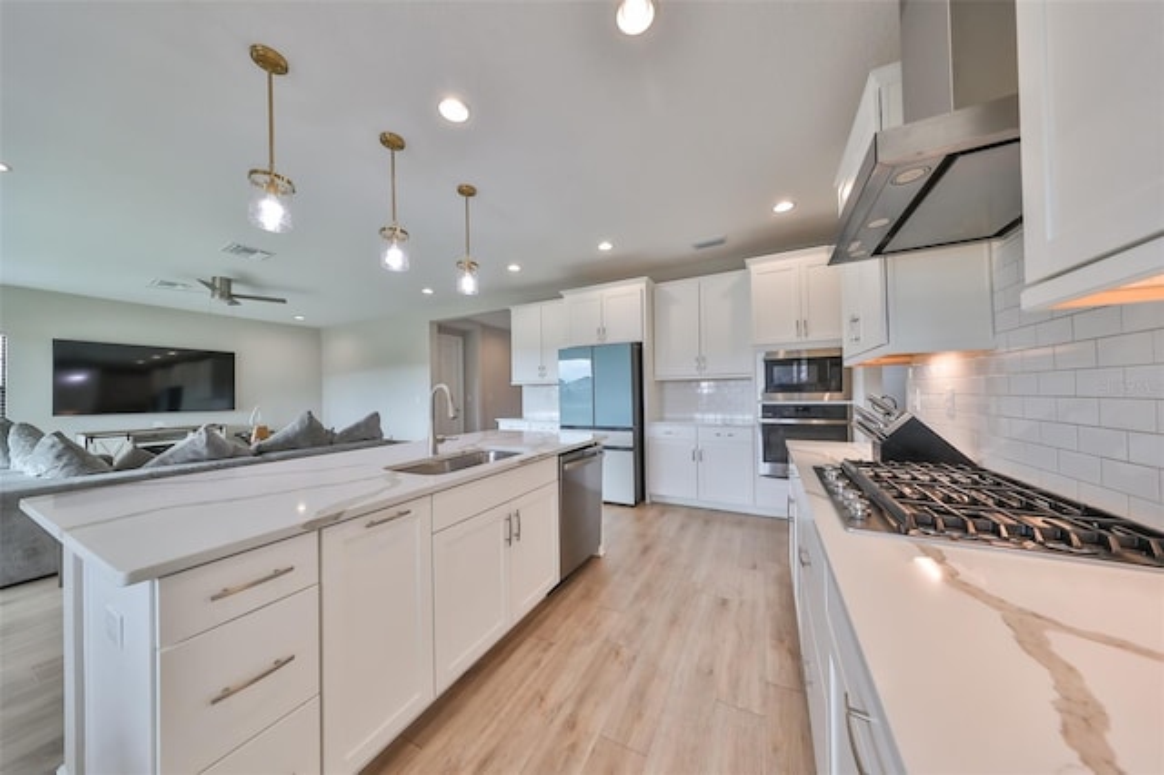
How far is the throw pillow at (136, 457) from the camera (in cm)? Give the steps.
Edge pixels: (112, 462), (155, 455)
Actual span ≈ 29.5 cm
Span in pixels = sqrt((155 - 112)^2 + (462 - 455)^2) = 44 px
Focal length ≈ 380 px
Depth = focal length * actual span / span in pixels = 380 * 29.5 / 44 = 254.8 cm
